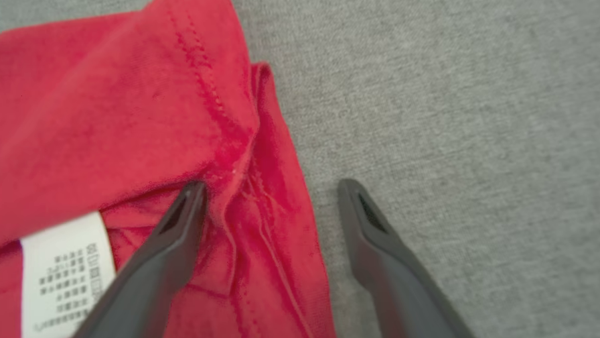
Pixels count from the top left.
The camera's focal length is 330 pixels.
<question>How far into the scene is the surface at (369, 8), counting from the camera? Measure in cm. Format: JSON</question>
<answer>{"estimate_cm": 11.8}</answer>
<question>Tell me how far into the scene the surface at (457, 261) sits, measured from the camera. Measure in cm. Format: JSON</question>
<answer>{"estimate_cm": 9.0}</answer>
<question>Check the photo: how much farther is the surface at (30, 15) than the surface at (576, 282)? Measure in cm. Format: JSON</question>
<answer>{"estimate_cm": 4.3}</answer>
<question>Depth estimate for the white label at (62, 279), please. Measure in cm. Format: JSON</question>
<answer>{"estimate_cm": 8.3}</answer>
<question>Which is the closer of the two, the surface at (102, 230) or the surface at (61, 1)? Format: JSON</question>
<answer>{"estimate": "surface at (102, 230)"}</answer>
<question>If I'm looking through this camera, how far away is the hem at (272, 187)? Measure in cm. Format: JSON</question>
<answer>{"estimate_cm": 9.7}</answer>
